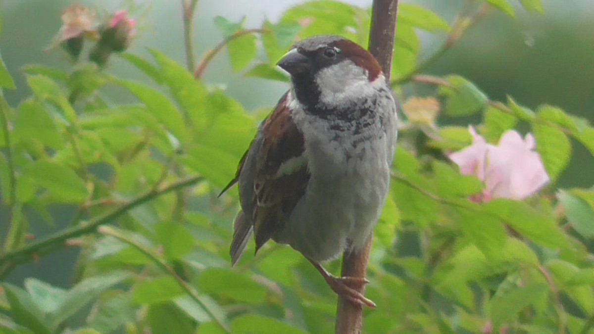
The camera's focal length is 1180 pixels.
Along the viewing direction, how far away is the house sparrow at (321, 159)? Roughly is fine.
571 millimeters

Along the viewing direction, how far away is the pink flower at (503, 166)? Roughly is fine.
562 millimeters

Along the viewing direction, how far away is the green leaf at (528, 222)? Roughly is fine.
524 millimeters

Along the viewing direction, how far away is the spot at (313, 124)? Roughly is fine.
571 millimeters

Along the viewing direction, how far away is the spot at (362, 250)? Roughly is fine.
551 millimeters

